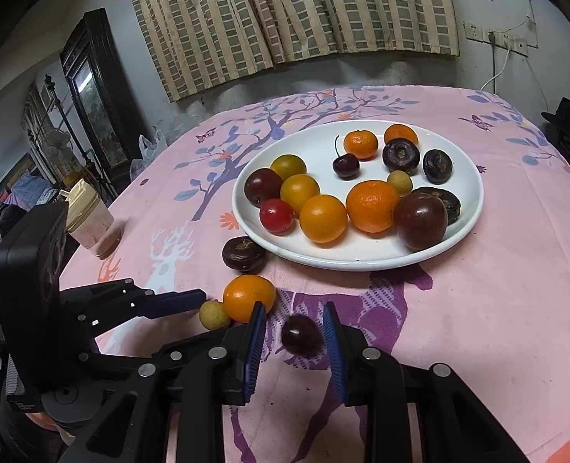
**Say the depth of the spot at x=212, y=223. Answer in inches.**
10.6 in

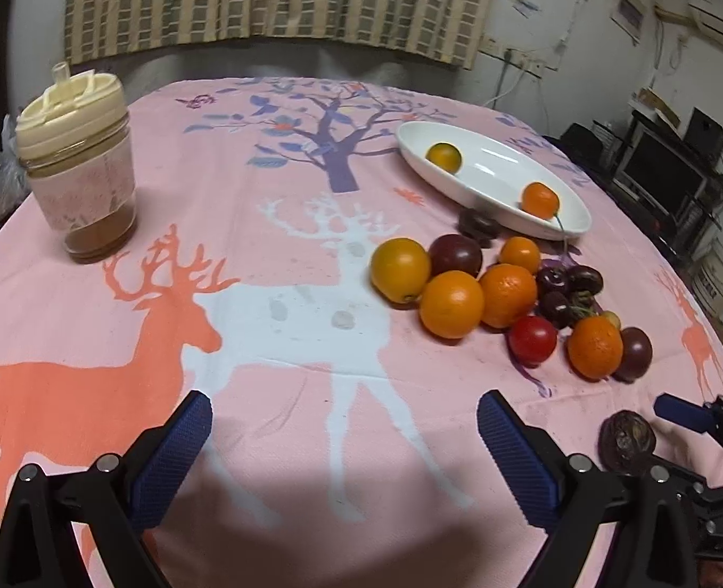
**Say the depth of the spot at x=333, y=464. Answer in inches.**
5.0 in

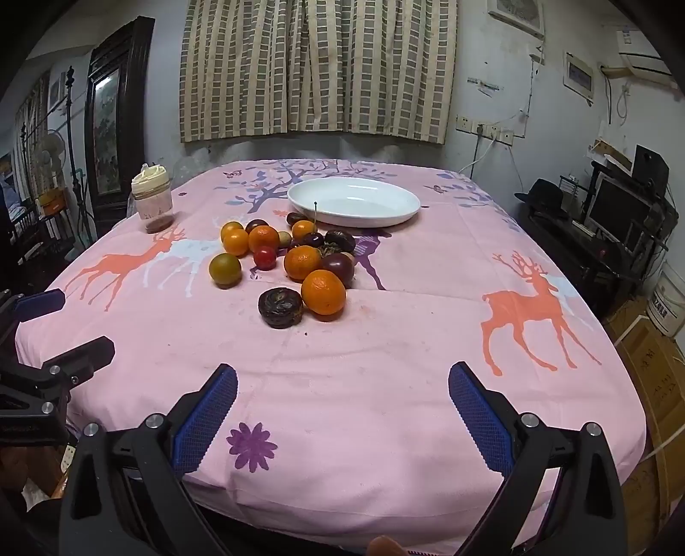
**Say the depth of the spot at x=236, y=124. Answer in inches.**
43.9 in

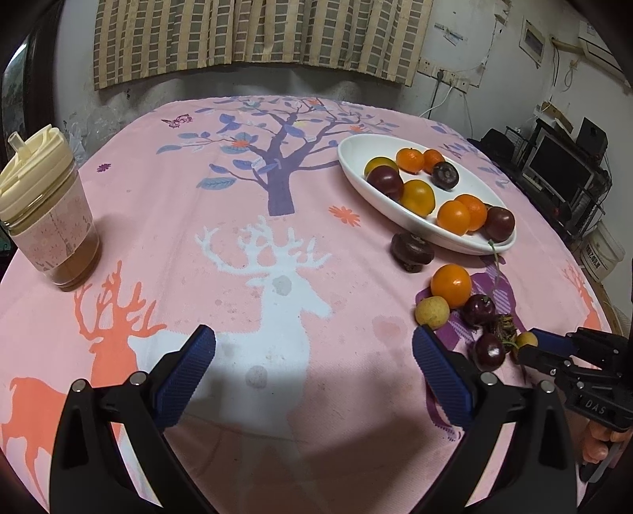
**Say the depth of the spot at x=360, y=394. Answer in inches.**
4.9 in

